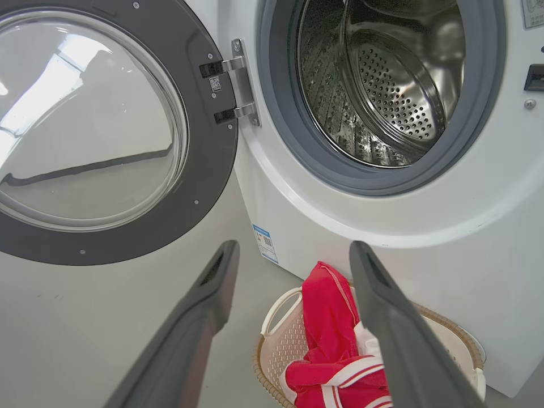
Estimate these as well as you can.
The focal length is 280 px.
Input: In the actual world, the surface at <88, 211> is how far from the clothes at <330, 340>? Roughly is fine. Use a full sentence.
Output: The surface at <88, 211> and the clothes at <330, 340> sit about 46 centimetres from each other.
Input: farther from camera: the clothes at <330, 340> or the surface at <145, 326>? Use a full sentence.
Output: Between the surface at <145, 326> and the clothes at <330, 340>, the one that lies farther from the camera is the surface at <145, 326>.
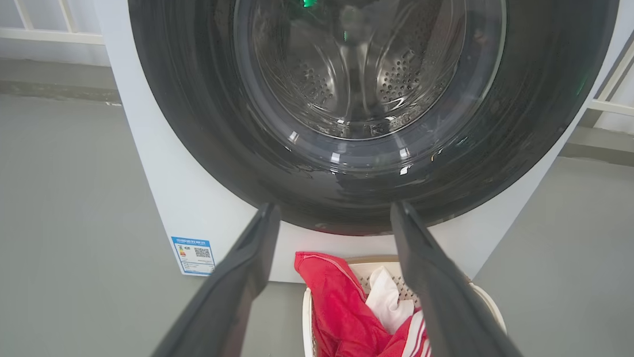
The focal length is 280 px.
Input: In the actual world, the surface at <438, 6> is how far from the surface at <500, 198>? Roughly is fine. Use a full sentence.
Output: The surface at <438, 6> and the surface at <500, 198> sit about 29 centimetres from each other.
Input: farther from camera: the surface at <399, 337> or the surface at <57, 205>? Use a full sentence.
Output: Between the surface at <57, 205> and the surface at <399, 337>, the one that lies farther from the camera is the surface at <57, 205>.
